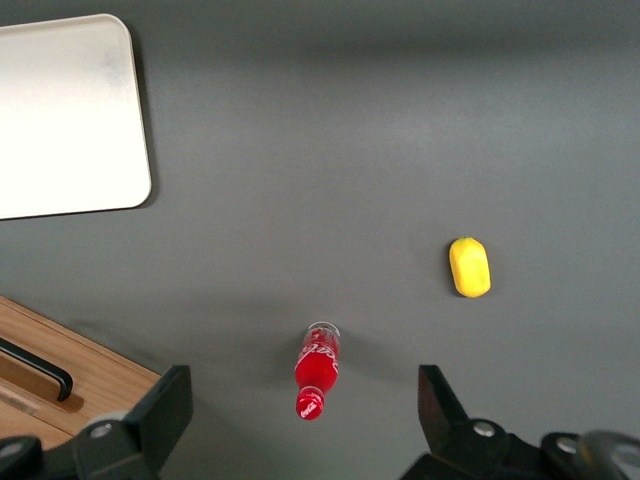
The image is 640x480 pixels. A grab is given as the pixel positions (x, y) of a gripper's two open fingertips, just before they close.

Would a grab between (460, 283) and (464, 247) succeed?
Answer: No

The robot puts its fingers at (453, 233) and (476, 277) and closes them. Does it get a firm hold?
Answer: No

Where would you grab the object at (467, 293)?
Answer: [[438, 271], [494, 261]]

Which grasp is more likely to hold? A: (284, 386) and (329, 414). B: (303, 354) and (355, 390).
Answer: A

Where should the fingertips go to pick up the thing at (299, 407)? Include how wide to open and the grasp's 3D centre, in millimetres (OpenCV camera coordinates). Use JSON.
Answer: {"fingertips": [[279, 392], [343, 397]], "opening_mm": 71, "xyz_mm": [-15, 171, 424]}

